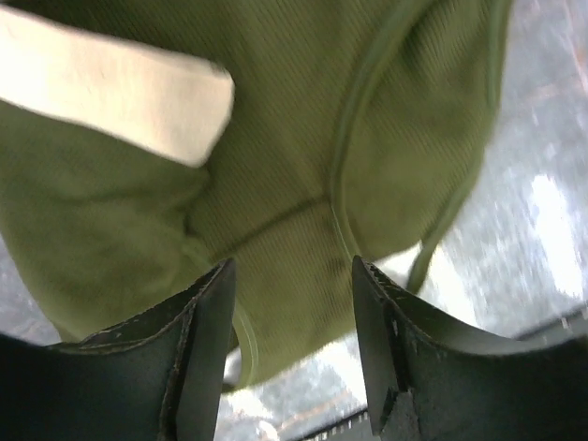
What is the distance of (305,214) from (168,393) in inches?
4.30

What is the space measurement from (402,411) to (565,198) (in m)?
0.169

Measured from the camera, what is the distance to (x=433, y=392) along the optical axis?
6.0 cm

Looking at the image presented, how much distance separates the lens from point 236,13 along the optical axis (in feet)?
0.435

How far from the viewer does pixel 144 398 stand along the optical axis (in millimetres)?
61

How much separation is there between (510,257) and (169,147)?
0.603 ft

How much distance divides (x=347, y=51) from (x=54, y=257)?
0.154 metres

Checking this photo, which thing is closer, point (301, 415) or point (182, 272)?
point (182, 272)

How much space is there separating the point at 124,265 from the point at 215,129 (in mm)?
80

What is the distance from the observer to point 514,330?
0.741 ft

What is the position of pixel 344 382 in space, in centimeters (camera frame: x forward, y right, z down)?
(22.7, 3.1, 10.1)

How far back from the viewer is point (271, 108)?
0.149 meters

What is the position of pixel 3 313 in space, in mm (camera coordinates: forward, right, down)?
(176, -140, 45)

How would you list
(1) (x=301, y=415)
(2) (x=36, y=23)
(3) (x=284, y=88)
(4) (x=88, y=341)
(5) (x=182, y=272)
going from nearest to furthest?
(4) (x=88, y=341) → (2) (x=36, y=23) → (3) (x=284, y=88) → (5) (x=182, y=272) → (1) (x=301, y=415)

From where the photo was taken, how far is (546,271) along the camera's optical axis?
20.7 cm

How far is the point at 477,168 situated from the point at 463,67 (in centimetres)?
4.7

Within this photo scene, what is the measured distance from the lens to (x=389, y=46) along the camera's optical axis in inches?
5.64

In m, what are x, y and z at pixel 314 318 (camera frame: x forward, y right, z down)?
(0.194, 0.011, 0.052)

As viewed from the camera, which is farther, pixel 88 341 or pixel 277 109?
pixel 277 109

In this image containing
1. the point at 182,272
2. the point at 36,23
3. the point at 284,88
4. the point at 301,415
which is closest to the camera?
the point at 36,23

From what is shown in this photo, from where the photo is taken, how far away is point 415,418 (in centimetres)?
7.0

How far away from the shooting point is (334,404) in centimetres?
23.5

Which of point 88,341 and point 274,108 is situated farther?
point 274,108
